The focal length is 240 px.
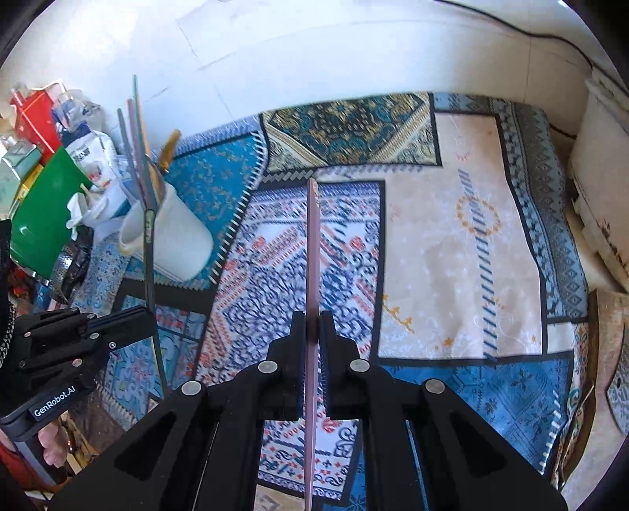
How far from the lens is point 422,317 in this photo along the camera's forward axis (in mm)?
183

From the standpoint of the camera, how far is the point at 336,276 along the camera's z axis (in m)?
0.23

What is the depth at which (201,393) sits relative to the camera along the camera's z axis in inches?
2.45

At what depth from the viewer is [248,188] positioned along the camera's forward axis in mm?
328

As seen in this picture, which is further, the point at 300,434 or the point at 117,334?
the point at 300,434

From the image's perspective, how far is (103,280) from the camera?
0.33m

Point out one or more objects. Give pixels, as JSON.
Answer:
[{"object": "slim brownish-pink chopstick", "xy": [313, 252]}]

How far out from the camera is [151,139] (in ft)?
1.22

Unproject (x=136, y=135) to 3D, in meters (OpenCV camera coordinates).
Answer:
(-0.201, -0.146, 0.203)

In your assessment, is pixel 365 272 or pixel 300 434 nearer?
pixel 300 434

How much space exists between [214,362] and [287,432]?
0.10 meters

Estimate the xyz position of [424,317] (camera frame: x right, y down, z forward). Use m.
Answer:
(0.098, 0.048, 0.183)

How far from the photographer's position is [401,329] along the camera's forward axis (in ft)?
0.60

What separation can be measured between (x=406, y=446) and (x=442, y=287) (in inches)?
6.89

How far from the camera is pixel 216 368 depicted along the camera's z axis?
21.3cm

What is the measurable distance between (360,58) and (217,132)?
250 mm

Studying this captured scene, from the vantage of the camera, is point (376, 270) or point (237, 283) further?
point (237, 283)

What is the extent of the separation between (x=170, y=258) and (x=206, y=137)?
238 mm
